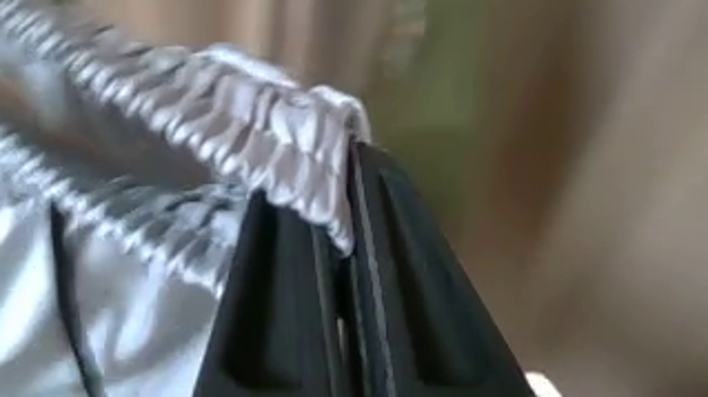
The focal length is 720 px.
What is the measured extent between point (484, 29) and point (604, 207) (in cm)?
26.4

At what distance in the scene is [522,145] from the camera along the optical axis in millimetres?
875

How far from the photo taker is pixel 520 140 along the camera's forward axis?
0.872 m

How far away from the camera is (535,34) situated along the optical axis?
0.764 metres

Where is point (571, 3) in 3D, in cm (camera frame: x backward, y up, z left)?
(-72.2, 18.9, -20.8)

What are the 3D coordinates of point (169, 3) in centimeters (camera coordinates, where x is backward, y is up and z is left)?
(-88.0, 24.3, 22.9)

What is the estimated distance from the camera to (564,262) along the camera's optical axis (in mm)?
985

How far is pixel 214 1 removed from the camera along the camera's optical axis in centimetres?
86.5

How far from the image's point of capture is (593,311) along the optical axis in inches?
40.22

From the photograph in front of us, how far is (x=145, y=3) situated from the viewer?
2.940 feet

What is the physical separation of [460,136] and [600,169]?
0.538 feet

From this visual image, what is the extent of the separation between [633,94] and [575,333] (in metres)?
0.432

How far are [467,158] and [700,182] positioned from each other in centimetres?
25.8

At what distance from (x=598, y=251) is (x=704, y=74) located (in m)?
0.289

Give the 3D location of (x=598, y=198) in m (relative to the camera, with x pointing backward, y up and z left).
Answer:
(-0.883, 0.000, -0.284)

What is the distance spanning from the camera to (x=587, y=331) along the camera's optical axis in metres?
1.060

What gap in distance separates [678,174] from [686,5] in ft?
0.675

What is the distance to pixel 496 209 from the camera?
968 mm
